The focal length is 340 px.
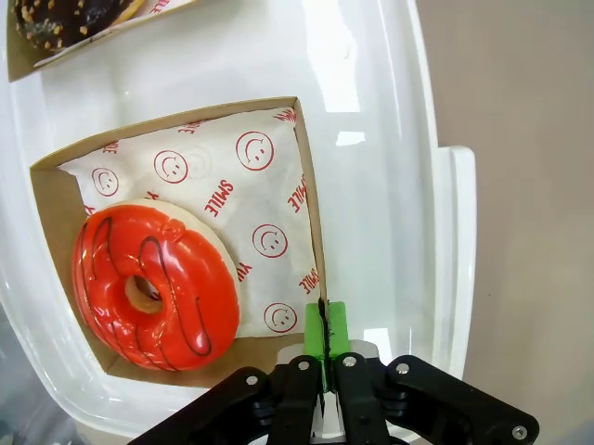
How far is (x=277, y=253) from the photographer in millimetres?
164

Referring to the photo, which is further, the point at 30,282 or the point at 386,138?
the point at 30,282

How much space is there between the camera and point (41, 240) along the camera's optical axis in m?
0.178

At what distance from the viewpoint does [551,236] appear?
16.0 cm

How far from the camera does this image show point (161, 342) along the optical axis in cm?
14.8

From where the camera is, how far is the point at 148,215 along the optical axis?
0.139 metres

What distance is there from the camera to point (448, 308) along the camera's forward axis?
0.155 metres

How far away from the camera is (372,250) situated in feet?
0.528

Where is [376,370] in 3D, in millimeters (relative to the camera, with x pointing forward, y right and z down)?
(104, 27, 48)

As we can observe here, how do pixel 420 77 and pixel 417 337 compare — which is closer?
pixel 420 77

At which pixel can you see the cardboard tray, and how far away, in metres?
(313,200), 0.143 metres

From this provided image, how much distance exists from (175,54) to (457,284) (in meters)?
0.172

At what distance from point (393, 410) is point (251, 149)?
12.1 centimetres

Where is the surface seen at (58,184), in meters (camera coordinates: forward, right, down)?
(0.149, -0.128, -0.023)

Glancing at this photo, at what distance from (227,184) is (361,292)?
86mm

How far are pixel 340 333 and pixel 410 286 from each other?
2.40 inches

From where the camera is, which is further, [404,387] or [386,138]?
[386,138]

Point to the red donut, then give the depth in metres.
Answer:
[153, 283], 0.141 metres

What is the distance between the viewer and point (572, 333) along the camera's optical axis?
0.181 metres
